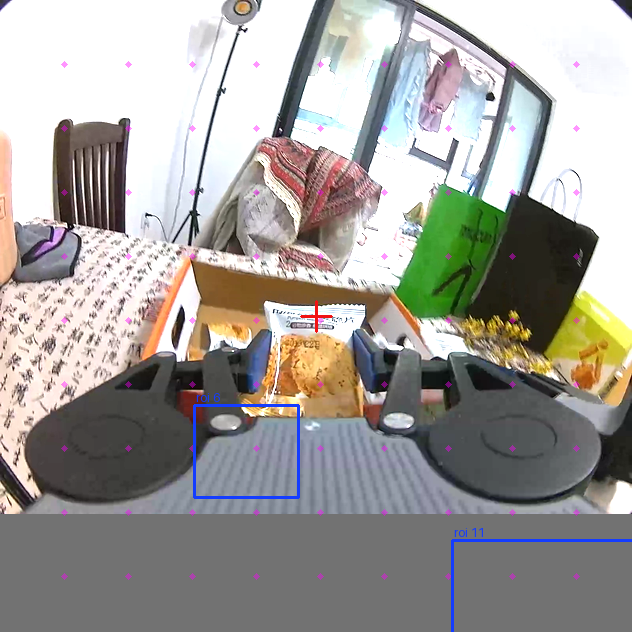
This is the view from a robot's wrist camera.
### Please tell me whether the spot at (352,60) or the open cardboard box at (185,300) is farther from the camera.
the spot at (352,60)

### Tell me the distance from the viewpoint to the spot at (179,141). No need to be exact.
1.6 metres

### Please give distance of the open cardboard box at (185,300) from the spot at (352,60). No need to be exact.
2.8 metres

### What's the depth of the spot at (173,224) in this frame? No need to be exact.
1.7 metres

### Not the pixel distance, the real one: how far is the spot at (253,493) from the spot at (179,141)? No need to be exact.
1.9 metres

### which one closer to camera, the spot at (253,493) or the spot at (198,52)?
the spot at (253,493)

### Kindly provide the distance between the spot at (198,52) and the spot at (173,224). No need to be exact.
1.1 metres

